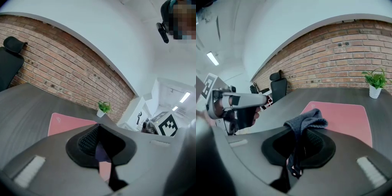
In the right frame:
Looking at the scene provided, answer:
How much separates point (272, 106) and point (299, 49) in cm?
77.4

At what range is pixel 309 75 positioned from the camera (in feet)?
2.31

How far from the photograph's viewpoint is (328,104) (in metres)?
0.37

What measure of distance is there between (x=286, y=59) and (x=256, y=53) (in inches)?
36.85

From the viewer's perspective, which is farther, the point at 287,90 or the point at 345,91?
the point at 287,90

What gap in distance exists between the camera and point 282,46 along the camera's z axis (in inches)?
24.52

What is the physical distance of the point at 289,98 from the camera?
27.04 inches

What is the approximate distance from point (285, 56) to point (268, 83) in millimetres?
1046

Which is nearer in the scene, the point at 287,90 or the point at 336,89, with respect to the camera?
the point at 336,89

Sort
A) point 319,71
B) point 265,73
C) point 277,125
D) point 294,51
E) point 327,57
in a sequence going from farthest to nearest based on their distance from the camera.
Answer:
1. point 265,73
2. point 294,51
3. point 319,71
4. point 327,57
5. point 277,125

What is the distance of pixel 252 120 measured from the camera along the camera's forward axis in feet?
0.43

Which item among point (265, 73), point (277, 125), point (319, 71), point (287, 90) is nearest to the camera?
point (277, 125)

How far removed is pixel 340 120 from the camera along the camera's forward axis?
0.23 m

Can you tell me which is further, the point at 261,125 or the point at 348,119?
the point at 261,125

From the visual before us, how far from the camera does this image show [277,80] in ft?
3.50

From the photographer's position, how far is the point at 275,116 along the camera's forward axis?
0.46 meters

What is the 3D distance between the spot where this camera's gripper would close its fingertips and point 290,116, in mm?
309

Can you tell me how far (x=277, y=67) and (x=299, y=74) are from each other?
0.55 m

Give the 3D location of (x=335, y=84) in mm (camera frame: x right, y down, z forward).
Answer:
(461, -147, 543)

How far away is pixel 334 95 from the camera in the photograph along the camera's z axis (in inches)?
16.96

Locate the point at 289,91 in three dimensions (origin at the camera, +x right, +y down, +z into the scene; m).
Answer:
(-0.097, -0.135, 1.156)

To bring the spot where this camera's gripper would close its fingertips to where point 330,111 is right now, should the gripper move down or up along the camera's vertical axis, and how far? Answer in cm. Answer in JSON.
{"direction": "down", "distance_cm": 3.7}

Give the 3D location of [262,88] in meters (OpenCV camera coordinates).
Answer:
(-1.380, -0.407, 2.331)

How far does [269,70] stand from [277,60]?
441 millimetres

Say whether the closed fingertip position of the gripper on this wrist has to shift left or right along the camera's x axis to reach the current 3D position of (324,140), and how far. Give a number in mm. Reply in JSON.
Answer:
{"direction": "right", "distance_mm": 27}

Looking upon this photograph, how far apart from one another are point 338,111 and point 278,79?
102.3 cm

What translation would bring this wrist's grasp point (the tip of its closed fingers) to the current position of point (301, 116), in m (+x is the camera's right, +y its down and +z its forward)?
(0.009, -0.012, -0.001)
